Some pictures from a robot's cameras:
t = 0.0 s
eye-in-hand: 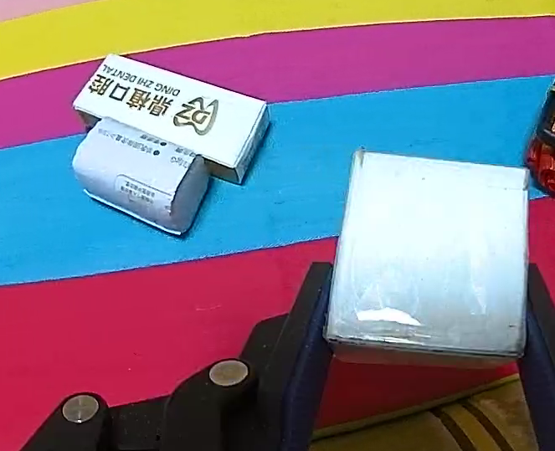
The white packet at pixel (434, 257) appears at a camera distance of 10 cm.
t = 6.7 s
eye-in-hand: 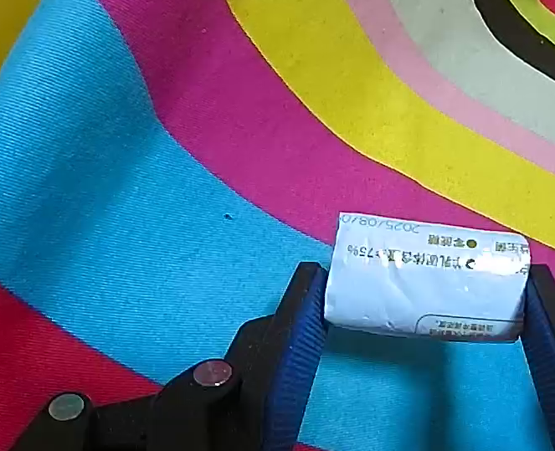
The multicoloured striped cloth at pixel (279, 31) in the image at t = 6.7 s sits 17 cm from the camera.
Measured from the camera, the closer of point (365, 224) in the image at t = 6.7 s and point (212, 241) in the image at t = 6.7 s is point (365, 224) in the image at t = 6.7 s.
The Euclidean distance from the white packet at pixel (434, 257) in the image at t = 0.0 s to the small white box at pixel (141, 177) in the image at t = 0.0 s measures 11 cm.
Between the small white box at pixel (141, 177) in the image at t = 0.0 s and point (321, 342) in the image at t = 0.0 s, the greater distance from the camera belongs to the small white box at pixel (141, 177) in the image at t = 0.0 s.
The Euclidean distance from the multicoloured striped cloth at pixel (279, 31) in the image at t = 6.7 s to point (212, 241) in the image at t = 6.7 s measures 7 cm.
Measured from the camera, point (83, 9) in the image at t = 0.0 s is 25 cm away.
